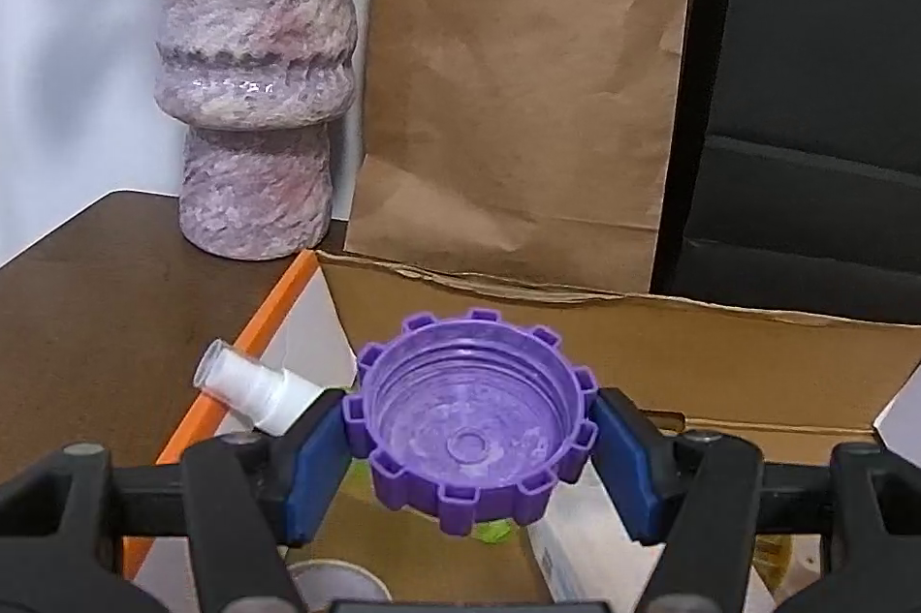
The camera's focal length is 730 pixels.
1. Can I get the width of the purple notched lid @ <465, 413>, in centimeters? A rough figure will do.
Roughly 5 centimeters.
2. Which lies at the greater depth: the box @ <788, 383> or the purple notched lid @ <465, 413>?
The box sits farther back.
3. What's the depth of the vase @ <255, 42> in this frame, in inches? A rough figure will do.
About 16 inches.
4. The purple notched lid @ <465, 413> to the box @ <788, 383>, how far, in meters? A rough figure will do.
Somewhere around 0.25 meters.
